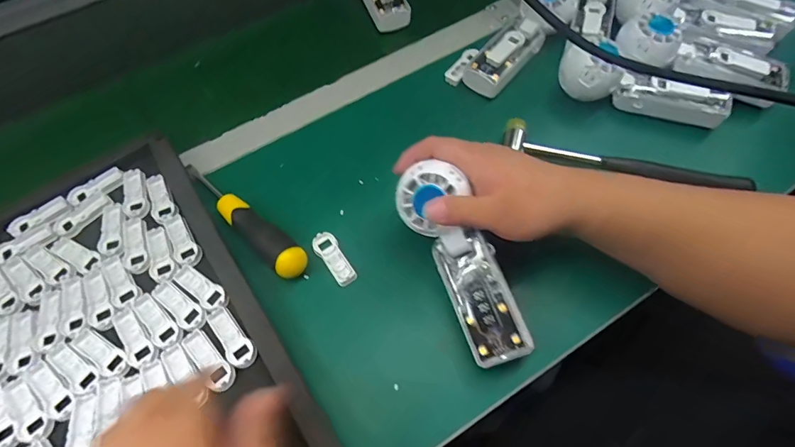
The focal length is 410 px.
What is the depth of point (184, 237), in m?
0.392
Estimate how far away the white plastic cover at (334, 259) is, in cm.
38.8
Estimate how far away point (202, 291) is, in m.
0.372
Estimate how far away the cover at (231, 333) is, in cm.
35.0
